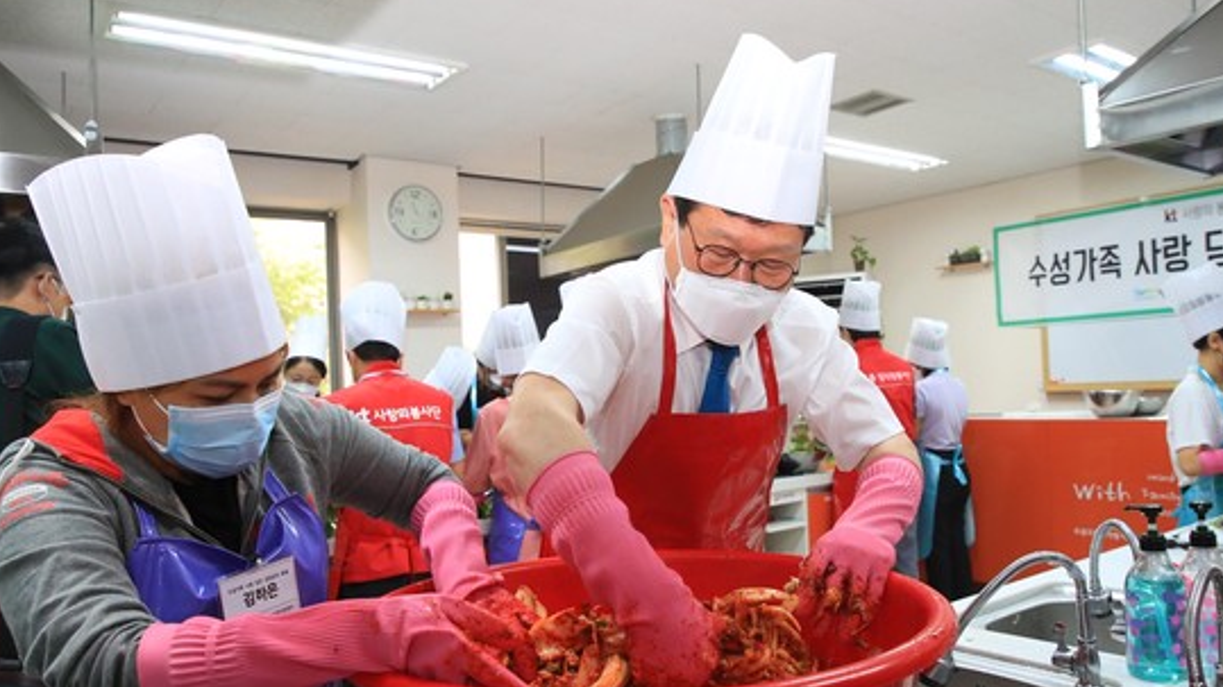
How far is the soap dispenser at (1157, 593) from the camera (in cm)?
151.7
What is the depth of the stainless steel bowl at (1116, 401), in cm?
545.7
